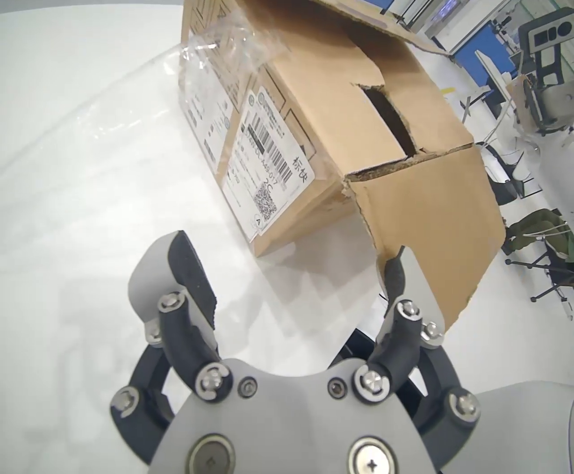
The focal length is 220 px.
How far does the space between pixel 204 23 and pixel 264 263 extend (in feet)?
0.747

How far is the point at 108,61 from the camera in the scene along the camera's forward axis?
247 mm

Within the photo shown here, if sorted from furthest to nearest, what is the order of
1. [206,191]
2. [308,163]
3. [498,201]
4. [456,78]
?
1. [456,78]
2. [498,201]
3. [206,191]
4. [308,163]

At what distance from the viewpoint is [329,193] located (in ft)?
0.426

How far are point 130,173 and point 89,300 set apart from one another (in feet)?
0.426

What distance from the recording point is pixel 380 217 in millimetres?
122

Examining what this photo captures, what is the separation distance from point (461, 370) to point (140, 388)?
1.979 m

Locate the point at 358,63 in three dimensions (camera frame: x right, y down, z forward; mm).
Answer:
(54, -143, 171)

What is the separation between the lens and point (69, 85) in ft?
0.712

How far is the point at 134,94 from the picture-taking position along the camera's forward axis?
0.250 metres

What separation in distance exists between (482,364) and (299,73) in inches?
87.20

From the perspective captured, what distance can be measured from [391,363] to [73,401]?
227 mm

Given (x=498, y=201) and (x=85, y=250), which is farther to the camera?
(x=498, y=201)

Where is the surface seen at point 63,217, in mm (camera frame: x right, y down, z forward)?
(-206, -17, 181)

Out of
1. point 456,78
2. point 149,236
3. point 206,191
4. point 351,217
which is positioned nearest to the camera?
point 149,236

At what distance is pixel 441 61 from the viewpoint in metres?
3.815

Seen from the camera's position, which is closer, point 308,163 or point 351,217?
point 308,163

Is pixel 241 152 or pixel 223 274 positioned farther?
pixel 223 274

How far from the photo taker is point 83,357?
0.513 feet

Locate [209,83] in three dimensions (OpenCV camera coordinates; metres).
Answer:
(-0.076, -0.141, 0.190)

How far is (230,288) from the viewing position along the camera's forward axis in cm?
22.3

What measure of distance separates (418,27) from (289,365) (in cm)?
587.2

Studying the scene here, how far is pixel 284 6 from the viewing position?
0.150 meters
